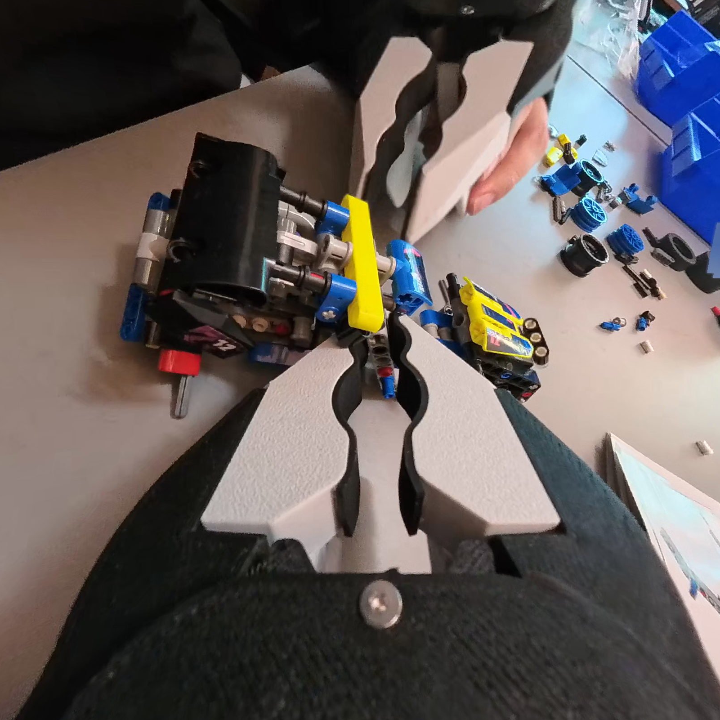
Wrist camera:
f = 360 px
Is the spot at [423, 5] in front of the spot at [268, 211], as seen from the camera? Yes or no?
no
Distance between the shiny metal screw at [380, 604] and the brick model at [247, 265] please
8.4 cm
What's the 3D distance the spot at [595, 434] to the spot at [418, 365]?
18.2 cm
